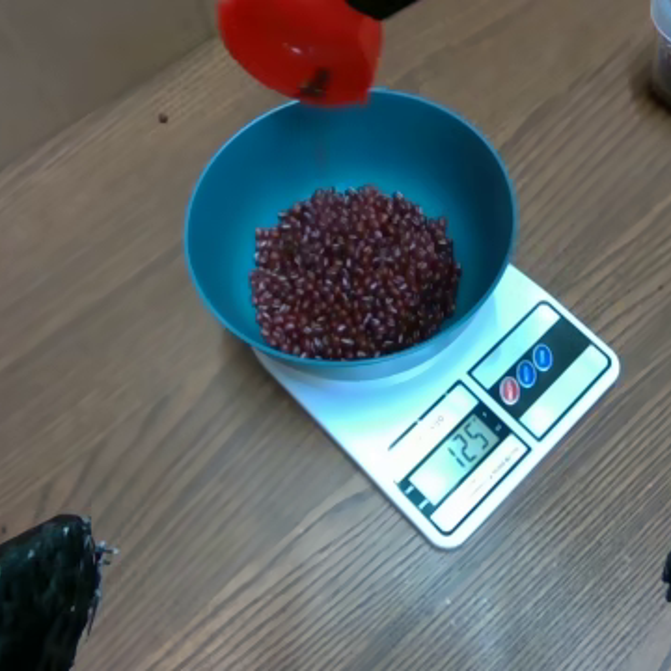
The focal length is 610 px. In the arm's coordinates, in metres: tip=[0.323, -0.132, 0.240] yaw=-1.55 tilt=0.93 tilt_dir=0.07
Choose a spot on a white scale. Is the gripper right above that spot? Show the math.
White scale: pixel (446, 427)
Spot straight below the gripper: (420, 615)
Error right in the picture ≈ 0.016 m
Error up in the picture ≈ 0.095 m
Picture right, in the arm's axes = (cos(yaw), sin(yaw)) = (cos(-1.55), sin(-1.55)) = (0.021, -1.000)
Picture up, in the arm's axes = (-sin(yaw), cos(yaw)) = (1.000, 0.021)
Move = error right × picture right + error up × picture up = 0.016 × (0.021, -1.000) + 0.095 × (1.000, 0.021) = (0.095, -0.014) m
Target = tip + move = (0.323, -0.132) + (0.095, -0.014) = (0.418, -0.146) m
Length of the move = √(0.095² + (-0.014)²) = 0.096 m
Lined up (within 0.02 m)? 0.096 ≥ 0.02, so no
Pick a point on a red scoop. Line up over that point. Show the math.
Red scoop: pixel (304, 43)
Spot straight below the gripper: (420, 615)
Error right in the picture ≈ -0.037 m
Error up in the picture ≈ 0.193 m
Picture right, in the arm's axes = (cos(yaw), sin(yaw)) = (cos(-1.55), sin(-1.55)) = (0.021, -1.000)
Picture up, in the arm's axes = (-sin(yaw), cos(yaw)) = (1.000, 0.021)
Move = error right × picture right + error up × picture up = -0.037 × (0.021, -1.000) + 0.193 × (1.000, 0.021) = (0.192, 0.041) m
Target = tip + move = (0.323, -0.132) + (0.192, 0.041) = (0.515, -0.091) m
Length of the move = √(0.192² + 0.041²) = 0.196 m
Lined up to begin with (within 0.02 m)? 0.196 ≥ 0.02, so no
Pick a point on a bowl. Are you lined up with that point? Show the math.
Bowl: pixel (392, 142)
Spot straight below the gripper: (420, 615)
Error right in the picture ≈ -0.011 m
Error up in the picture ≈ 0.251 m
Picture right, in the arm's axes = (cos(yaw), sin(yaw)) = (cos(-1.55), sin(-1.55)) = (0.021, -1.000)
Picture up, in the arm's axes = (-sin(yaw), cos(yaw)) = (1.000, 0.021)
Move = error right × picture right + error up × picture up = -0.011 × (0.021, -1.000) + 0.251 × (1.000, 0.021) = (0.251, 0.016) m
Target = tip + move = (0.323, -0.132) + (0.251, 0.016) = (0.574, -0.116) m
Length of the move = √(0.251² + 0.016²) = 0.252 m
Lined up (within 0.02 m)? 0.252 ≥ 0.02, so no
